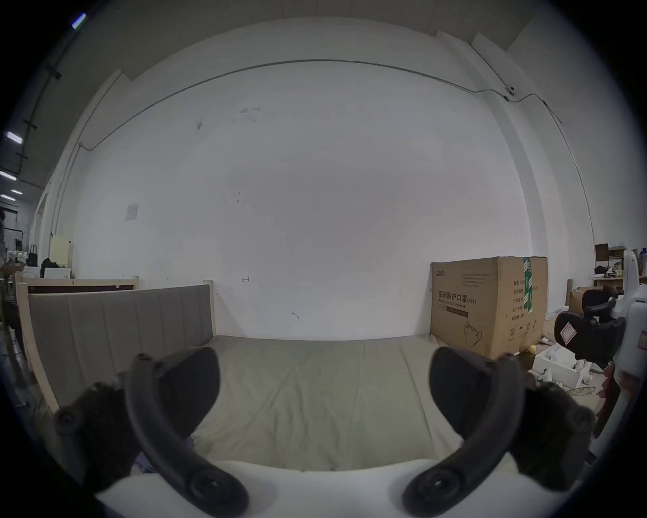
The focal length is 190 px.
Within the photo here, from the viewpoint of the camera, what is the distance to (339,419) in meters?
0.44

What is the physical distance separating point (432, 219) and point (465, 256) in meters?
0.39

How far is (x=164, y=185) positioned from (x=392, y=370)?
2145 mm

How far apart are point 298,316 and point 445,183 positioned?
4.851ft

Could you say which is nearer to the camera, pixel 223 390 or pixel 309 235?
pixel 223 390

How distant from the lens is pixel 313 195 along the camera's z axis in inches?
48.67

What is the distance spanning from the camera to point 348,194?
1.24 metres

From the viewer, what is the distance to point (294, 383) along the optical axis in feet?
2.11

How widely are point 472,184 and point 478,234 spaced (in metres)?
0.43

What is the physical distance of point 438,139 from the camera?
4.130ft

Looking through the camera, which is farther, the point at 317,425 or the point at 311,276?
the point at 311,276

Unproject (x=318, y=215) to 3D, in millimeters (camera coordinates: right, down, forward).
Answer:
(-33, -288, 1228)

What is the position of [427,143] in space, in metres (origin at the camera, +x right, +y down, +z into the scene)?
(0.864, -0.973, 1.256)

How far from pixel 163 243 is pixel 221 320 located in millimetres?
831

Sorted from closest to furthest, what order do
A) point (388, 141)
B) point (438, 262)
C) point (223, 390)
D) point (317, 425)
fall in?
point (317, 425), point (223, 390), point (438, 262), point (388, 141)

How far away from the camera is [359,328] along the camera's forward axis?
3.880 feet

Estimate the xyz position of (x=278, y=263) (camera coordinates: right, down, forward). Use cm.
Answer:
(-29.1, 2.1, 121.2)

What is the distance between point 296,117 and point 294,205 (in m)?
0.79

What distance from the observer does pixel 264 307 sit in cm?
119.6

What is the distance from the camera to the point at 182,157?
49.97 inches

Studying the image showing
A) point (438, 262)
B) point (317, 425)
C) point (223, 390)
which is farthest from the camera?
point (438, 262)

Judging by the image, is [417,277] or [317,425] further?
[417,277]

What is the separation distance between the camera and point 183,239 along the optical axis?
4.015 feet
